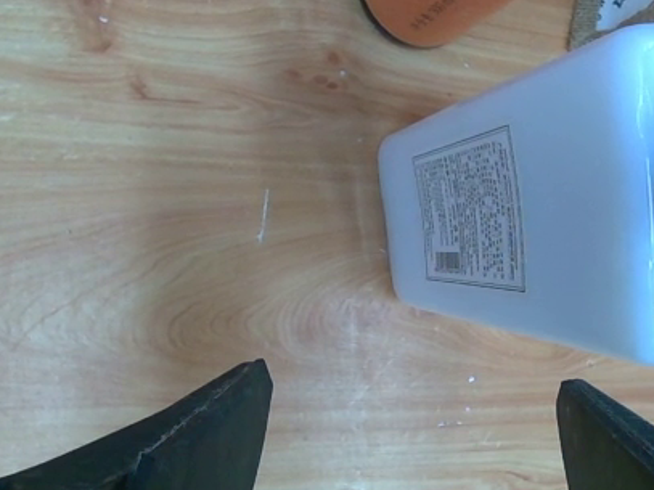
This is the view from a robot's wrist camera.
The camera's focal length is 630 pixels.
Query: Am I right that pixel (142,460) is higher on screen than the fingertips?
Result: No.
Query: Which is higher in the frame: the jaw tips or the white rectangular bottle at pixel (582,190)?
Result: The white rectangular bottle at pixel (582,190).
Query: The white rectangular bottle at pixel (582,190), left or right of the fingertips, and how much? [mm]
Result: Right by 39 mm.
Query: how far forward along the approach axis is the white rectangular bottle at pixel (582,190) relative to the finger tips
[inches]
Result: 1.3 in.
